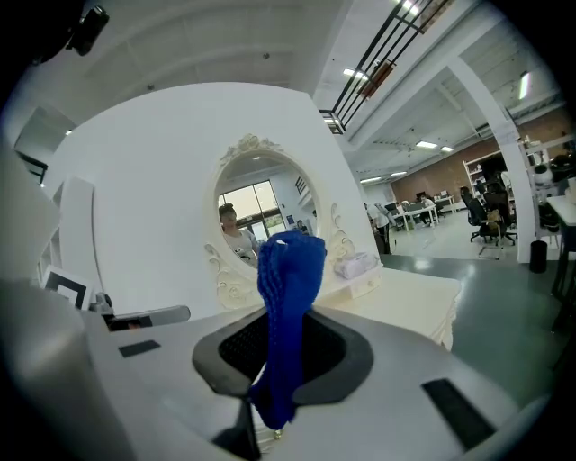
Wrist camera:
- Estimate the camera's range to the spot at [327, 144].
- Looks like 68.7 cm.
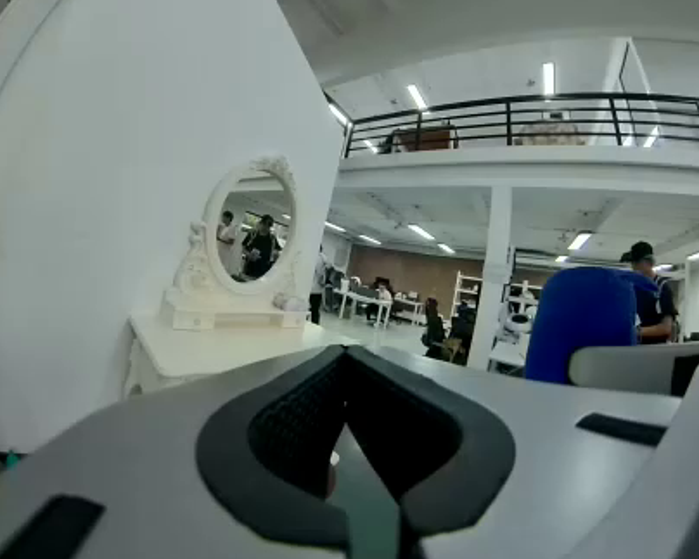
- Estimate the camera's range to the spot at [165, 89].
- Looks like 66.1 cm.
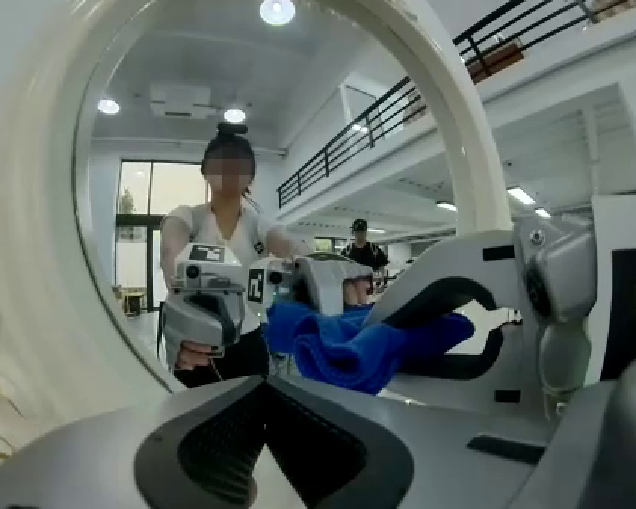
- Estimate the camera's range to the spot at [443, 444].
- Looks like 4.7 cm.
